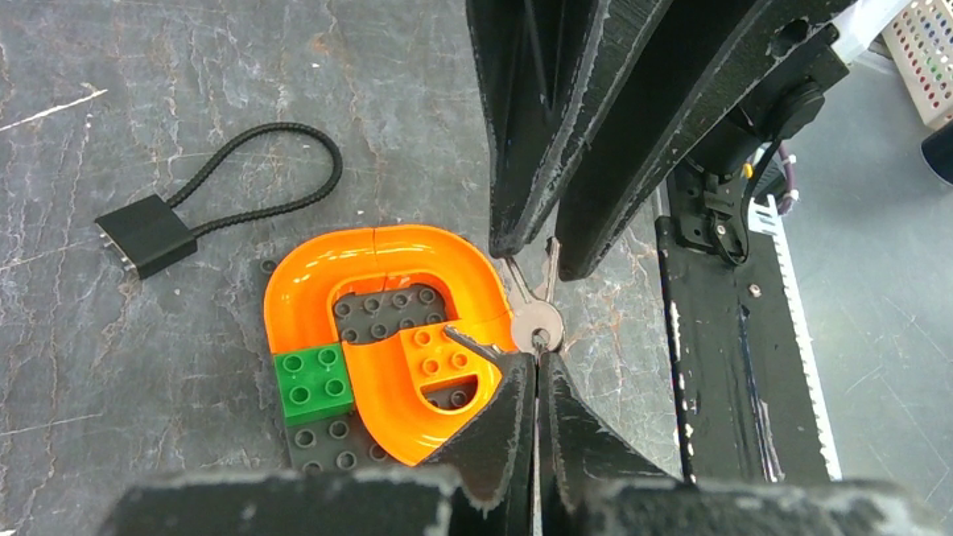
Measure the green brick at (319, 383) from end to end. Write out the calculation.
Physical span ≈ 3.0 cm
Edge pixels: (280, 391), (347, 378)
Apparent span = √((347 - 280)² + (391 - 378)²) = 68 px
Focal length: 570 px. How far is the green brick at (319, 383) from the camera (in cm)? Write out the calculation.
Depth = focal length · physical span / apparent span = 570 · 3.0 / 68 = 25.1 cm
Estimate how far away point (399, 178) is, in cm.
37.8
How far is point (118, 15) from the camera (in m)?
0.353
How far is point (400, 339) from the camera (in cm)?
29.7
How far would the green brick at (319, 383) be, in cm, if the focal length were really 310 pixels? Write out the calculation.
Depth = focal length · physical span / apparent span = 310 · 3.0 / 68 = 13.7 cm
